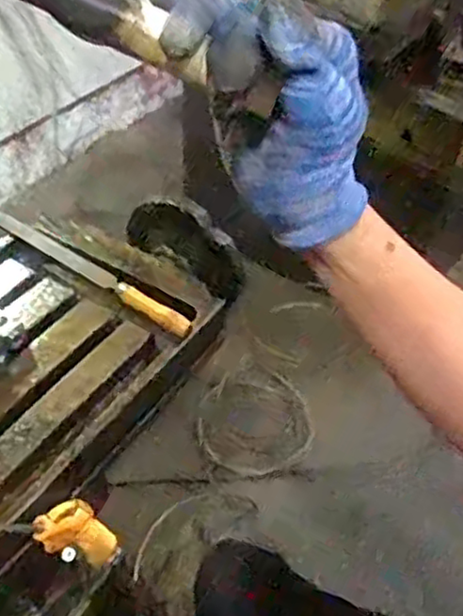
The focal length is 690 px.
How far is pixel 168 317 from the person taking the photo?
2.100 ft

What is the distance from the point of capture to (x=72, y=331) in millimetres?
637

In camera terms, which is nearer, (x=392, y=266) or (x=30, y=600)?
(x=392, y=266)

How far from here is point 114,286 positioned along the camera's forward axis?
676 mm

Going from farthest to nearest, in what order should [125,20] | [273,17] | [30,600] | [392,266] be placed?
[30,600]
[392,266]
[125,20]
[273,17]

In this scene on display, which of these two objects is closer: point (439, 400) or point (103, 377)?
point (439, 400)

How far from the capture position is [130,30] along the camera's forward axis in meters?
0.336

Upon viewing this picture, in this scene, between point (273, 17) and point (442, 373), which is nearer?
point (273, 17)

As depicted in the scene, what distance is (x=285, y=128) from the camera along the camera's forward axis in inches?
12.79

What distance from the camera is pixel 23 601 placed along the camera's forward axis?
0.573m

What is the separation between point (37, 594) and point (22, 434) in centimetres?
15.1

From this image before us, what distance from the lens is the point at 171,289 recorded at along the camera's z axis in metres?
0.701

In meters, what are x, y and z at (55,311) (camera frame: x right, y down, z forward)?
(-0.164, 0.004, 0.645)

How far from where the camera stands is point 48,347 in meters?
0.616

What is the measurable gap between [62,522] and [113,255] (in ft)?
0.970

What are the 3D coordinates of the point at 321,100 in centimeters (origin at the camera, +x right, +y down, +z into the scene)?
(3.8, -8.8, 30.4)

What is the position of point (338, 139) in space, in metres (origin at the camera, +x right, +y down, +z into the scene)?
(0.047, -0.074, 0.316)

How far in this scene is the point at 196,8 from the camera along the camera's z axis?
32.7 cm

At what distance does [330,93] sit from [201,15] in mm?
72

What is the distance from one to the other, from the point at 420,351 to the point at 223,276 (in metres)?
0.378

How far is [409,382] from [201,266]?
38.7 cm

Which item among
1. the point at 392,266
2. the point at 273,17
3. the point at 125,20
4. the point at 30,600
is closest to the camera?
the point at 273,17

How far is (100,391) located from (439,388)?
30.9cm
